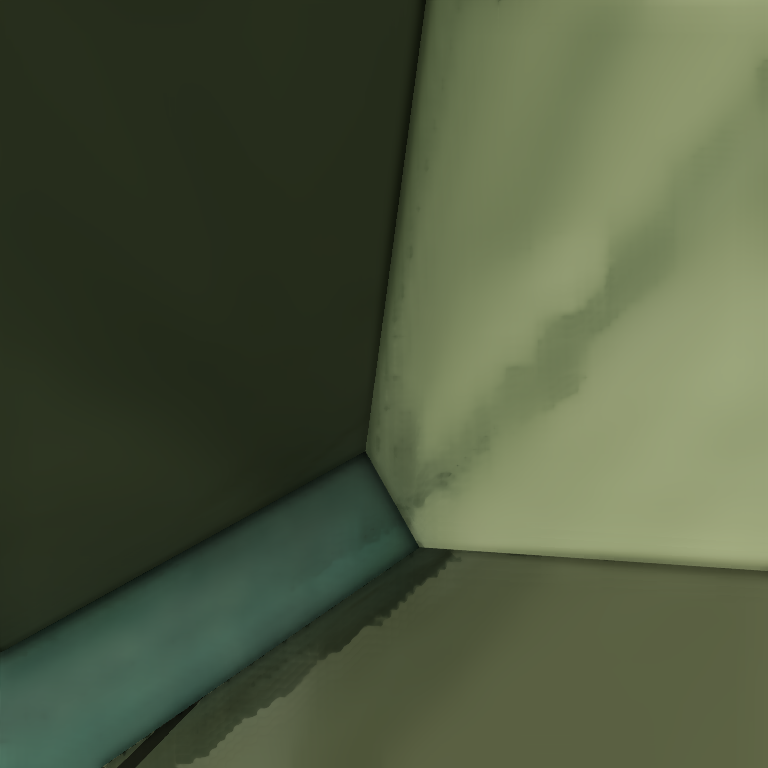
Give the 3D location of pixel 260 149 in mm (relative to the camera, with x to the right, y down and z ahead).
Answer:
(-37, -70, 95)

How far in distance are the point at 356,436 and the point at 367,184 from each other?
1.065 feet

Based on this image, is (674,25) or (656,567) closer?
(674,25)

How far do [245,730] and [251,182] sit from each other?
0.27 m

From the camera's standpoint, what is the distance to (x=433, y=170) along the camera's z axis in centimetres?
11.1

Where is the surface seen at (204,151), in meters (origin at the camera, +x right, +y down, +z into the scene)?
(-0.050, -0.064, 0.088)

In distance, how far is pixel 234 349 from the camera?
0.16 metres

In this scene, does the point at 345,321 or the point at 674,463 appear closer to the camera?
the point at 674,463

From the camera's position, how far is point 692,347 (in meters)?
0.07

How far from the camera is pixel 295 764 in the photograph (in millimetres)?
116

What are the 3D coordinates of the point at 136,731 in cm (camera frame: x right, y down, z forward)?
(-27.2, 38.3, 35.1)

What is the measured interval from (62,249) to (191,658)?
1.605ft

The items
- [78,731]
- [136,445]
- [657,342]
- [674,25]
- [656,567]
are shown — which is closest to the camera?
[674,25]

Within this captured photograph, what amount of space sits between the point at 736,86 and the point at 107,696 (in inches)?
24.63

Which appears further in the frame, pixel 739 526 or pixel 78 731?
pixel 78 731

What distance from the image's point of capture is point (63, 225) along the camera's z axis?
0.09 m

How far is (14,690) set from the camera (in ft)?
1.17

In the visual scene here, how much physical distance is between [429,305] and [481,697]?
14.1 centimetres

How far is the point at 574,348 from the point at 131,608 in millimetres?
561

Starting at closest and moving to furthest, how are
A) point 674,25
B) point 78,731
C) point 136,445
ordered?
1. point 674,25
2. point 136,445
3. point 78,731

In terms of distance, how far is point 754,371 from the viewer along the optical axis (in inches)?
2.37

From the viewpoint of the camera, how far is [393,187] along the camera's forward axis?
130 millimetres

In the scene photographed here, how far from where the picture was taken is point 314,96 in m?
0.09
